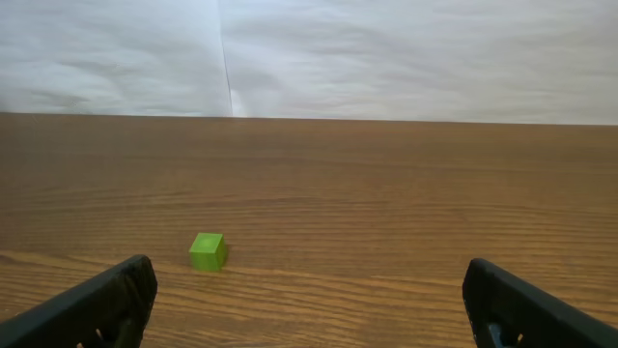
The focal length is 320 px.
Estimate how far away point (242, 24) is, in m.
0.55
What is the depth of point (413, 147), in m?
0.52
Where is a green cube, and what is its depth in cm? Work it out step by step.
Location: (209, 250)
Opposite edges: (189, 252), (227, 252)
Size in the image = 227 - 189 = 38 px
Physical size ≈ 3.7 cm
Distance from the camera = focal length × physical size / size in the image = 320 × 3.7 / 38 = 31.2 cm
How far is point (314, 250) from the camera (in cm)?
33.8
